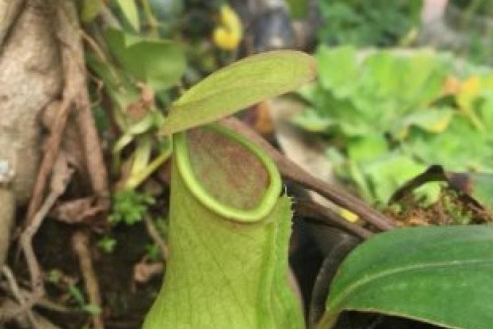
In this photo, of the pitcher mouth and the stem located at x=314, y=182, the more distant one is the stem.
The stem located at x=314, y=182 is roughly 5 millimetres across.
